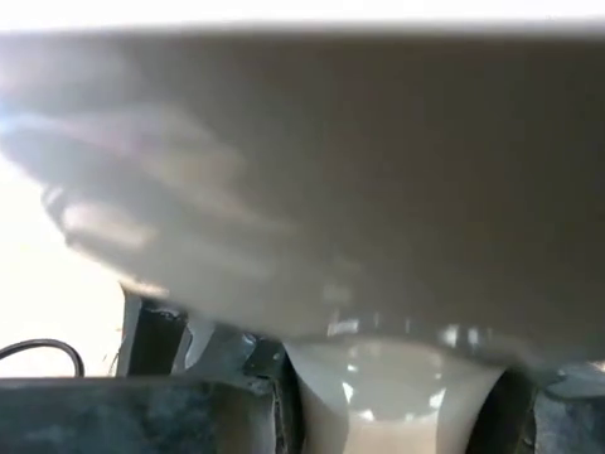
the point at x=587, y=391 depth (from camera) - 5 cm
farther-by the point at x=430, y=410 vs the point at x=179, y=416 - 3 cm
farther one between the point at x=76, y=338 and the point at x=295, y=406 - The point at x=76, y=338
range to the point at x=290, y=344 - 7 cm
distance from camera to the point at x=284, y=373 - 7 cm
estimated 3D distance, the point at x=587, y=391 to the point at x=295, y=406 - 5 cm
